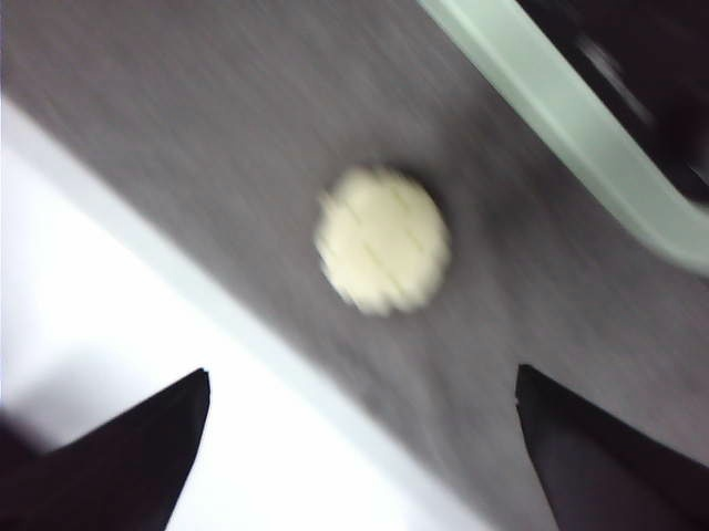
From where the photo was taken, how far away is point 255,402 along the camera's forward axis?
0.840 feet

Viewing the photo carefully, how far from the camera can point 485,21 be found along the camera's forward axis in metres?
0.17

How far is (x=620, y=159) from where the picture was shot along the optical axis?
18.0 cm

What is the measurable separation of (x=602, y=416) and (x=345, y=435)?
185 mm

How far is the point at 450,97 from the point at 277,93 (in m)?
0.08

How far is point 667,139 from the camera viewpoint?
178 millimetres

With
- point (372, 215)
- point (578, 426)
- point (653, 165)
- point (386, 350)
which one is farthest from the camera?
point (386, 350)

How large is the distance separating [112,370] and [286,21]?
18.6cm

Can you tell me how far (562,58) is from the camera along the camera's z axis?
0.17 meters

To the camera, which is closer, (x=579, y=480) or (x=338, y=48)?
(x=579, y=480)

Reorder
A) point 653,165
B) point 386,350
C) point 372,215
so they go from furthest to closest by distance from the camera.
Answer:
1. point 386,350
2. point 372,215
3. point 653,165

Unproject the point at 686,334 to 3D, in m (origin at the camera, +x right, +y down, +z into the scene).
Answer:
(0.162, 0.036, 0.252)

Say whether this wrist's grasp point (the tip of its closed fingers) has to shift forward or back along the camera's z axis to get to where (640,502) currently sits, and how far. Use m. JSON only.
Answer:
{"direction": "back", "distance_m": 0.047}

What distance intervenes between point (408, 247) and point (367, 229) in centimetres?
1.9

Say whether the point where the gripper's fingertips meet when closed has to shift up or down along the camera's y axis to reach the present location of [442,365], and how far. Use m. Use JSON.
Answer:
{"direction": "down", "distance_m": 0.022}

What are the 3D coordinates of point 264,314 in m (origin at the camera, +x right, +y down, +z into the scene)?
(-0.049, 0.025, 0.246)

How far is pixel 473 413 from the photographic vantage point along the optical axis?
259 millimetres

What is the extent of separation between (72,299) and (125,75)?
10.8 centimetres

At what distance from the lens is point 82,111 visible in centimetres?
22.3

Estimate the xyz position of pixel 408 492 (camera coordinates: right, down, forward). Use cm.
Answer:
(2.4, 12.3, 26.8)

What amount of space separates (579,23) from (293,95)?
0.386 feet

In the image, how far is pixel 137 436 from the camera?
0.09 m

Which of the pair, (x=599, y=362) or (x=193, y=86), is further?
(x=599, y=362)

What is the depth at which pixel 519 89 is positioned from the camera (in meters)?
0.17

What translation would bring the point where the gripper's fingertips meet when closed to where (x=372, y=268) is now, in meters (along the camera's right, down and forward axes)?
(0.003, -0.028, 0.093)

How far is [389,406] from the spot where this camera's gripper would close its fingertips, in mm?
143
